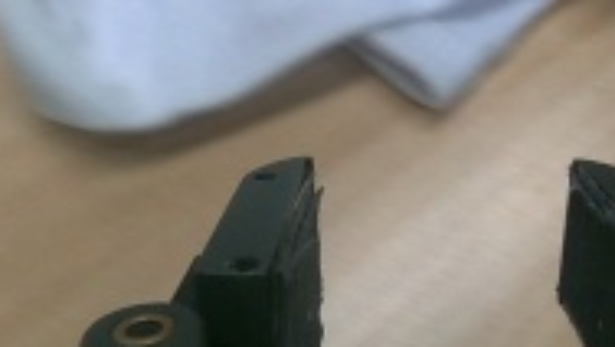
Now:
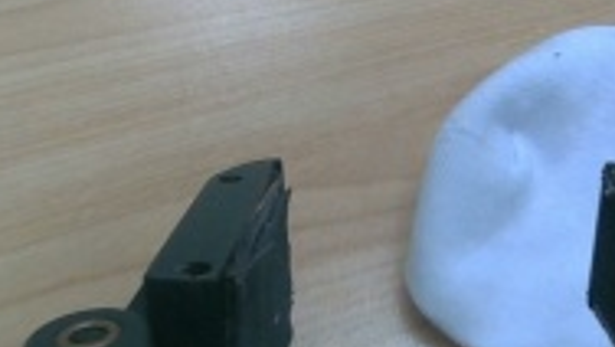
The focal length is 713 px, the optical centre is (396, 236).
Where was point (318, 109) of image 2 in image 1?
out of view
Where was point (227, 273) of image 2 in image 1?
on the gripper
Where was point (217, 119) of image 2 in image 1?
out of view
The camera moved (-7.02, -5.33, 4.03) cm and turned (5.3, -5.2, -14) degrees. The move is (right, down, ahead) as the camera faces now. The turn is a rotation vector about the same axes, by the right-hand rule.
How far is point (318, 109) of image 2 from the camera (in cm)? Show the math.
Same point in image 1: out of view, so can't triangulate
Depth ~ 15.9 cm
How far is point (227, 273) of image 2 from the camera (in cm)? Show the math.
Same point in image 1: it moves with the camera, so can't triangulate
Depth ~ 7.7 cm
